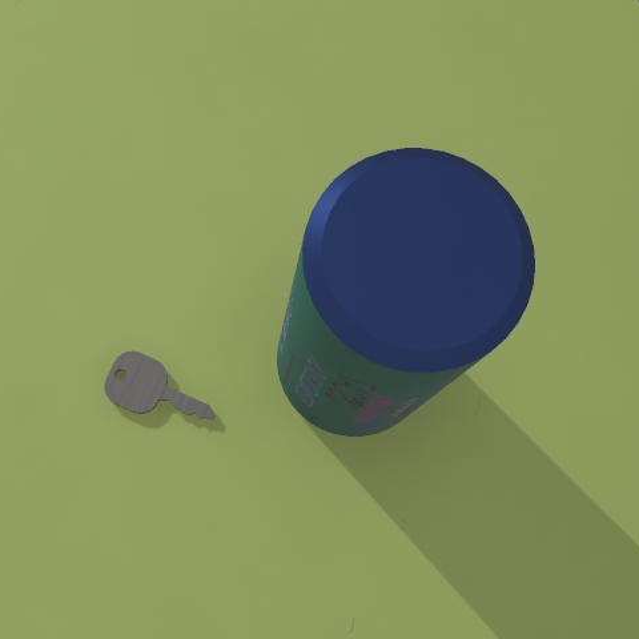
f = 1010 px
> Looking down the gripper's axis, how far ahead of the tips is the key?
0.205 m
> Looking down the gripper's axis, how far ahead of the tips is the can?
0.105 m
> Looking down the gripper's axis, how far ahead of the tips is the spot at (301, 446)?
0.197 m
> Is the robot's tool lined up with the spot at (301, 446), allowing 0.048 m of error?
nope
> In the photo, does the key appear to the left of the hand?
yep
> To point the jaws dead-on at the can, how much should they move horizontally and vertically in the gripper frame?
0.021 m to the right, then 0.004 m up
